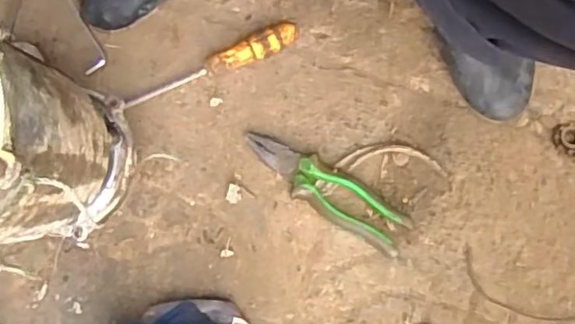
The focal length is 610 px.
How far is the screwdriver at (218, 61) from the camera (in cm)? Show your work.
Edge pixels: (120, 106), (297, 28)
Real span across the view ≈ 21.4 cm
Span in pixels = sqrt((297 - 120)^2 + (106 - 28)^2) = 193 px
Distance from the camera = focal length * real span / span in pixels = 610 * 21.4 / 193 = 67.6 cm
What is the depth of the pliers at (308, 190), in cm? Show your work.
Edge pixels: (248, 131), (408, 227)
Real span across the view ≈ 19.7 cm
Span in pixels = sqrt((408 - 248)^2 + (227 - 131)^2) = 187 px
Distance from the camera = focal length * real span / span in pixels = 610 * 19.7 / 187 = 64.3 cm
